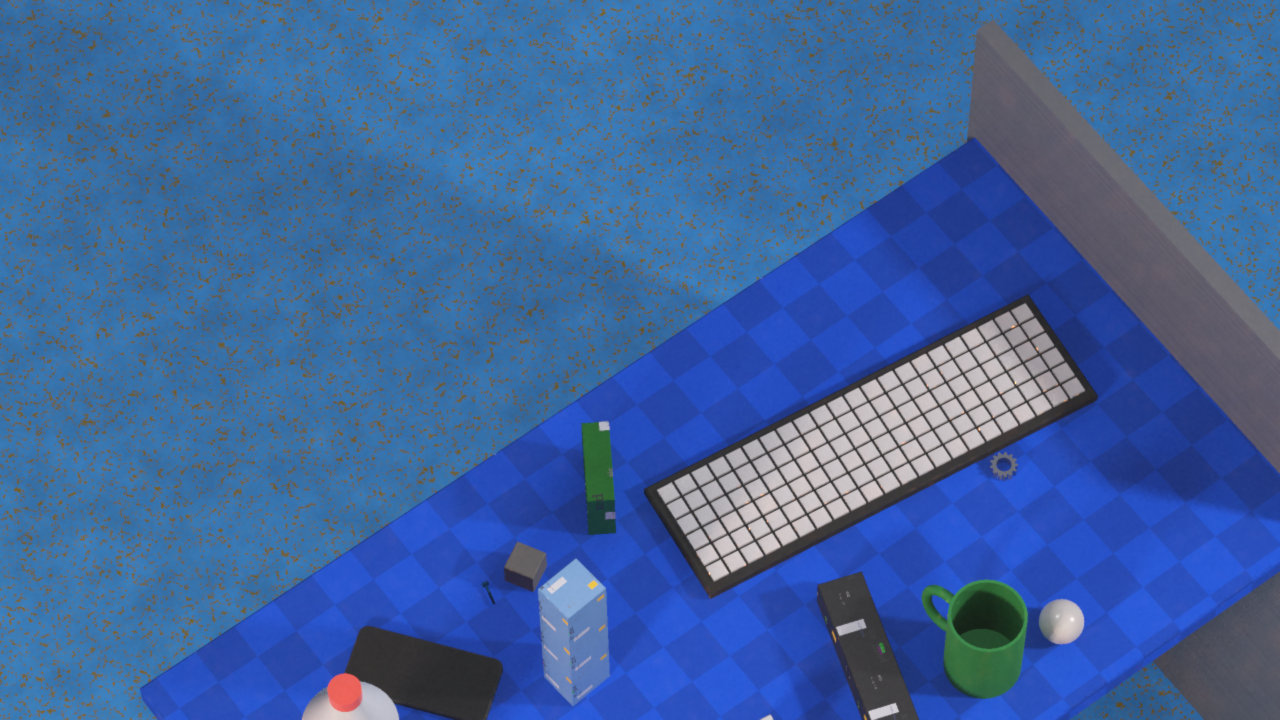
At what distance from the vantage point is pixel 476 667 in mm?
4699

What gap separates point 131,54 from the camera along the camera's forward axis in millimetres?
5780

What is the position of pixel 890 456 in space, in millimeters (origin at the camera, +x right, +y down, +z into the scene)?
(242, 93, 4790)

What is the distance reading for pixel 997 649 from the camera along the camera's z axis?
4.594 meters

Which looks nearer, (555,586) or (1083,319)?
(555,586)

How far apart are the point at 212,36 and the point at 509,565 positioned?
49.88 inches

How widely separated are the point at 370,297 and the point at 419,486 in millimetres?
248

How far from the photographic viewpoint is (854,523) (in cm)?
476.8

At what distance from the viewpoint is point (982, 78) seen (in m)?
4.873

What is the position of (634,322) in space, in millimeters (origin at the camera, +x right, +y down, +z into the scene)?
(-6, -42, 5603)

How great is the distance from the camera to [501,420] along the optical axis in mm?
5546

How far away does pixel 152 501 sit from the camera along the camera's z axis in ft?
18.056

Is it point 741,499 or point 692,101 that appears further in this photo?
point 692,101

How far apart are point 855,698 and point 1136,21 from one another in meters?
1.370

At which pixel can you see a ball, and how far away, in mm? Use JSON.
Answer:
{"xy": [1061, 621], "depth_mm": 4678}

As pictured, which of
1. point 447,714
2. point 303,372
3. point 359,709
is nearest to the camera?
point 359,709

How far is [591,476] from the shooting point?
472.0 cm

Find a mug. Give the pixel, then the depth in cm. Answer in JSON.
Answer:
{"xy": [981, 636], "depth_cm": 471.2}

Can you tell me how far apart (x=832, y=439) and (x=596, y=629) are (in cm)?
35.7
